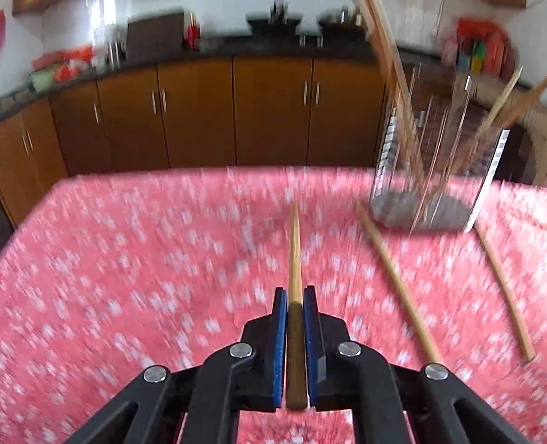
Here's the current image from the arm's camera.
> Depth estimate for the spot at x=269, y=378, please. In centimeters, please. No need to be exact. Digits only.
7
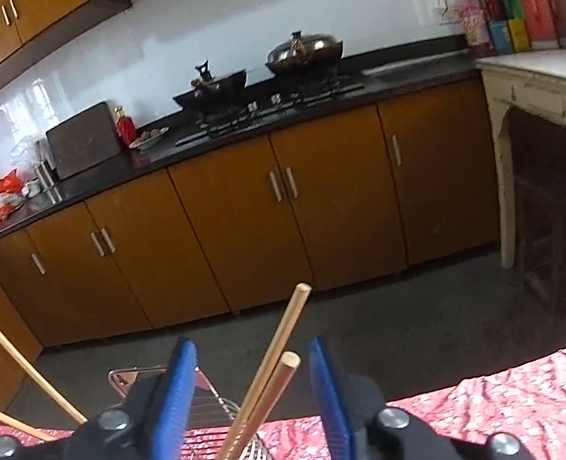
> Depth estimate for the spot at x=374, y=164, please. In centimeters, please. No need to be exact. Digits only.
128
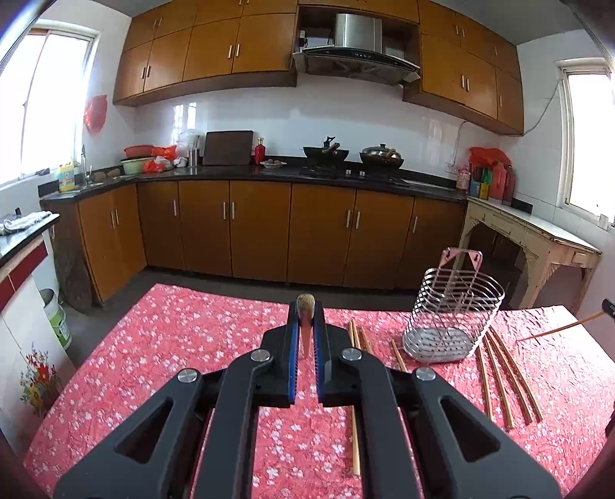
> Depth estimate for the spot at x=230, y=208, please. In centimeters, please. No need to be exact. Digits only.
139
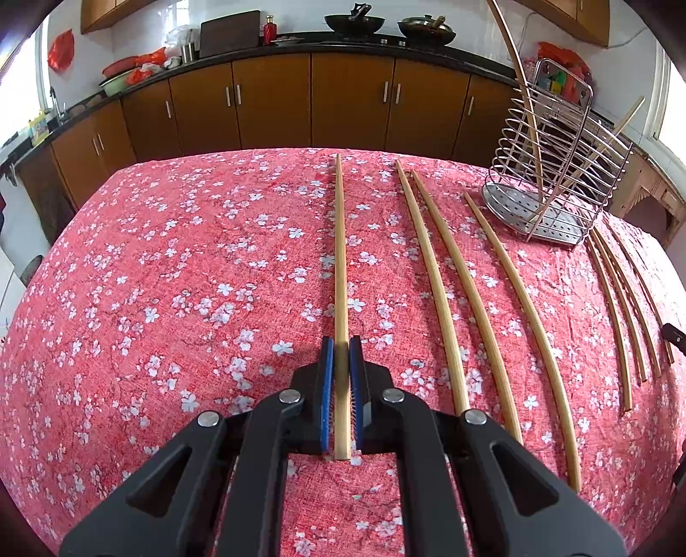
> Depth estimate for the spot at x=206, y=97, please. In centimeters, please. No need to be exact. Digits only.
96
